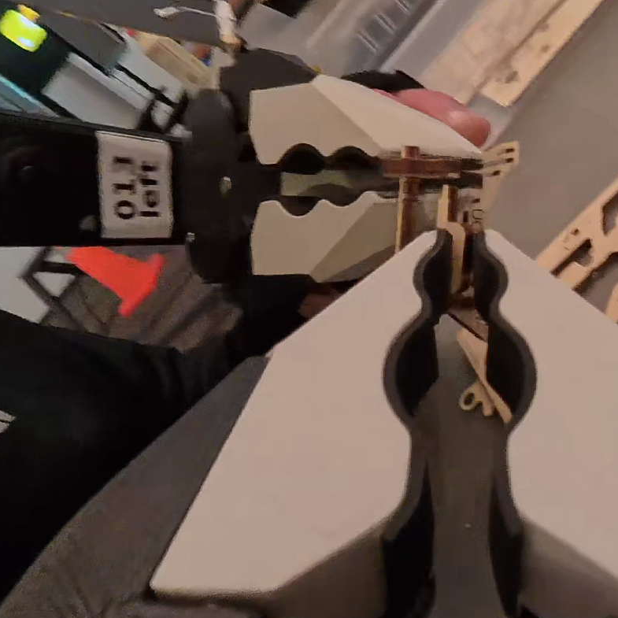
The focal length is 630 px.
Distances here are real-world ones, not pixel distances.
the spot at column 227, row 151 → the spot at column 108, row 542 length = 0.186 meters.
the spot at column 61, row 424 to the spot at column 390, row 597 straight line = 0.302 meters.
range to the spot at column 227, row 151 = 0.242 meters.
deeper of the spot at column 108, row 542 and the spot at column 61, row 424 = The spot at column 61, row 424.
measured depth of the spot at column 202, row 434 = 0.087 meters.
estimated depth of the spot at column 390, row 597 = 0.075 meters.
